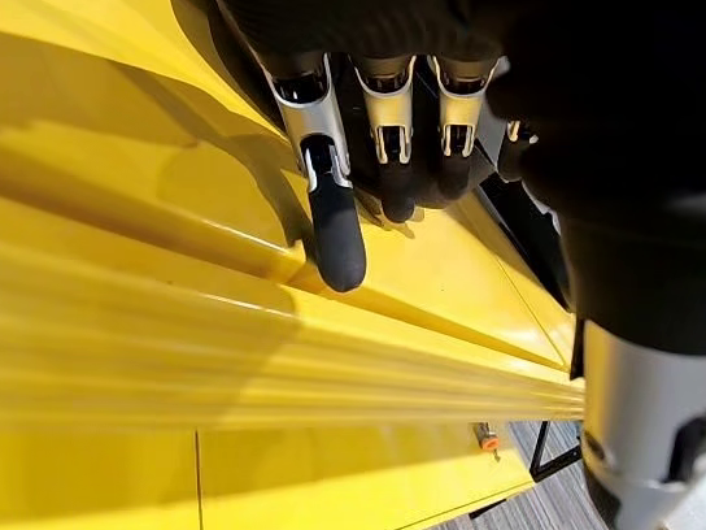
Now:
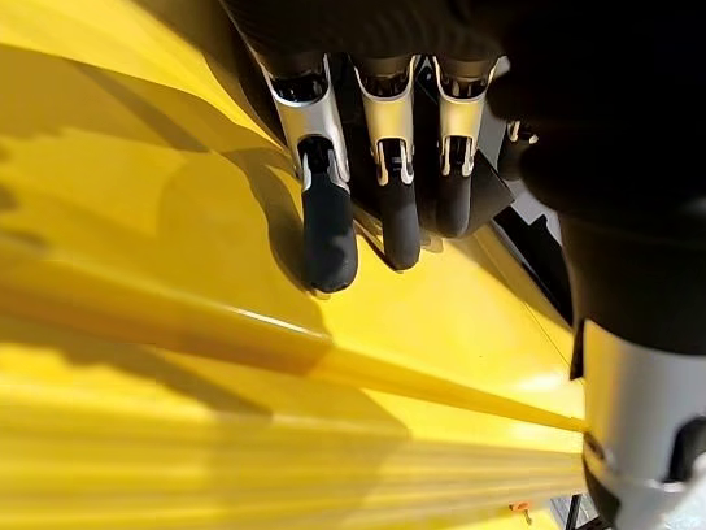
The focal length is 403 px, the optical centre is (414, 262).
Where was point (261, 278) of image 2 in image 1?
[243, 207]
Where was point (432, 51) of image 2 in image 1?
on the gripper
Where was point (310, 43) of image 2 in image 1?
on the gripper
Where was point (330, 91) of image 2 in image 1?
on the gripper
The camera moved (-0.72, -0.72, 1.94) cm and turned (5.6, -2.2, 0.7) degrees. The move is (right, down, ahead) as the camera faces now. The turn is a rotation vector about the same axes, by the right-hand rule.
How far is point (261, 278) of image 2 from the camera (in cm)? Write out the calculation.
Same point in image 1: (243, 207)
Lens distortion: small
With the camera's turn undone = (243, 207) rotated by (-5.6, 2.2, -0.7) degrees = (262, 249)
Parallax in y = 249 − 278 = -29 px
Pixels from centre = 249 − 262 = -13 px
Depth = (focal length × move down − pixels from centre × move ahead) ÷ parallax = (403 × (-0.72) − (-13) × 1.94) ÷ (-29) = (-290.16 − (-25.22)) ÷ (-29) = -264.94 ÷ (-29) = 9.1 cm
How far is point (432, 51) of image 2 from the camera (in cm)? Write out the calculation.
Same point in image 1: it moves with the camera, so can't triangulate
Depth by eye ≈ 7.7 cm
